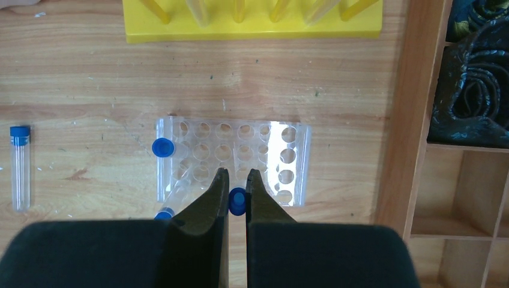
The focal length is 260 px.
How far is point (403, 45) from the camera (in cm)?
25.0
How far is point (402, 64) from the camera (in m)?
0.25
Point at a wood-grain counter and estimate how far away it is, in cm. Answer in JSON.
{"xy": [78, 89], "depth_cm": 24.0}
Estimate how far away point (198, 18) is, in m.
0.21
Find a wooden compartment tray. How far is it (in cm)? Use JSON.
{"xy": [415, 120], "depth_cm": 22.5}
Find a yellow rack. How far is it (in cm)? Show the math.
Location: (252, 27)
Edge pixels: (124, 21), (382, 21)
Size in pixels = 382 − 124 = 258 px
True size ≈ 22.8 cm
Distance from the camera = focal length × true size / size in pixels = 260 × 22.8 / 258 = 23.0 cm
